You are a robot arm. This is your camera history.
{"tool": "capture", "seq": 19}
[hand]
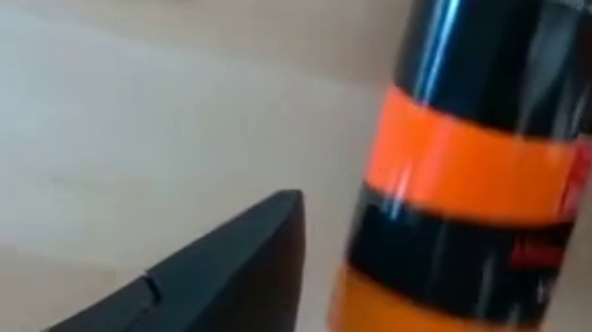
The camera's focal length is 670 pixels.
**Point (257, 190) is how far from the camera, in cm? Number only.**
12.8

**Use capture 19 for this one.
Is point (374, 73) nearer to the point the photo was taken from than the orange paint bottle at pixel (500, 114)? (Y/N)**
N.

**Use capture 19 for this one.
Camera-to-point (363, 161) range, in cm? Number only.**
12.4

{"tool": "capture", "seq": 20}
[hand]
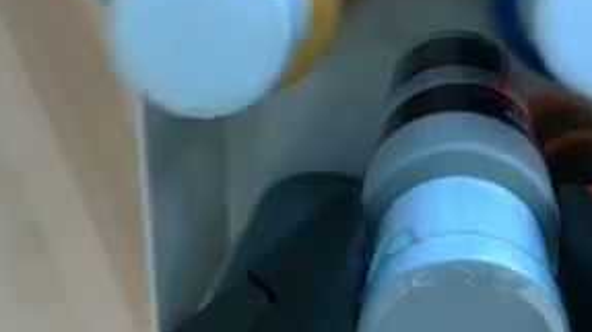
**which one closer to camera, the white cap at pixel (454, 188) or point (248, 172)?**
white cap at pixel (454, 188)

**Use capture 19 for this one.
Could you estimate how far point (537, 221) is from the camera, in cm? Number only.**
8.8

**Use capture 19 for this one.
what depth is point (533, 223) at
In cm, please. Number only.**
8.7

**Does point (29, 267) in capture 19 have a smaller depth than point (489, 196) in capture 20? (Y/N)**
N.

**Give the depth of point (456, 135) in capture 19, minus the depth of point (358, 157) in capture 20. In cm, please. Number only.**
-12.5

